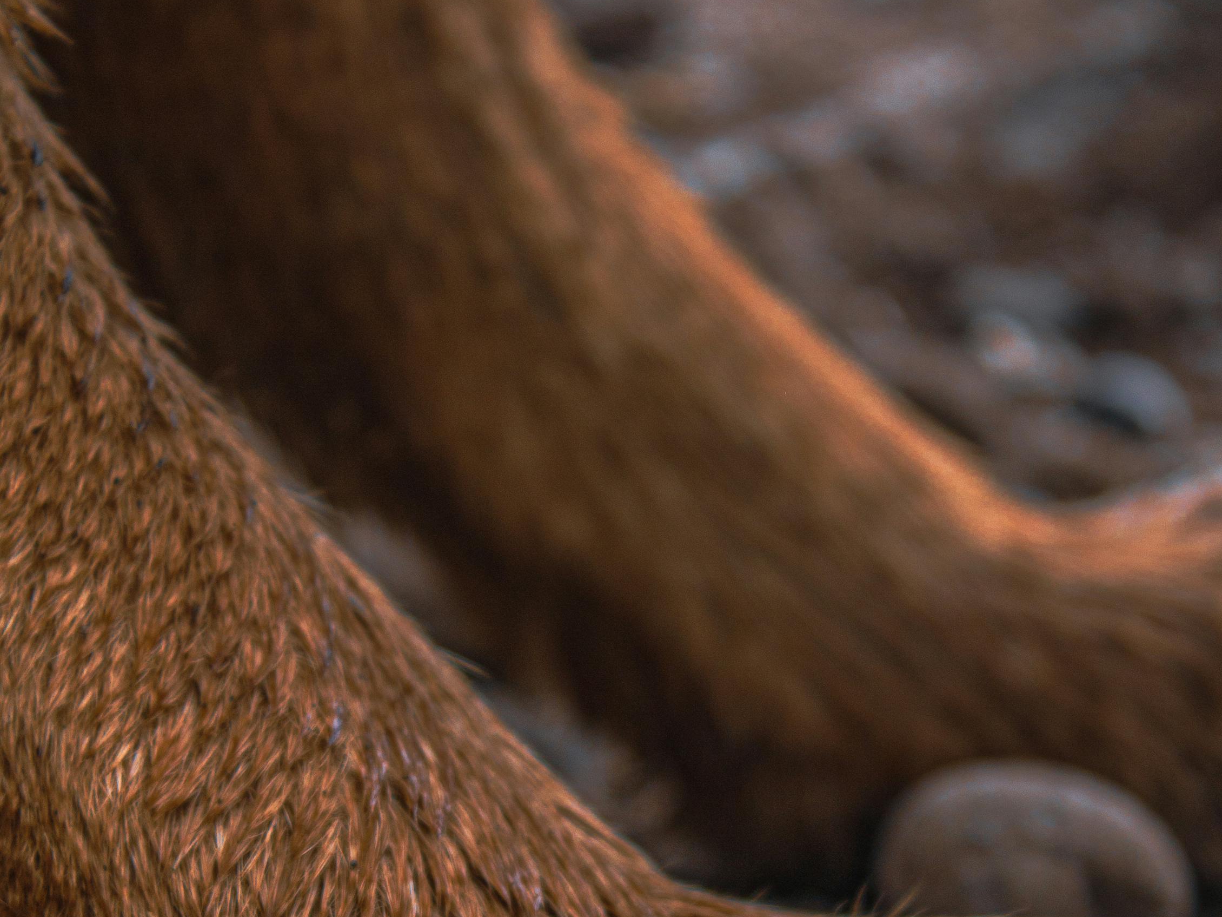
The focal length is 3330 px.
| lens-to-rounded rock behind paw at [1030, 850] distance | 32.9 centimetres. |
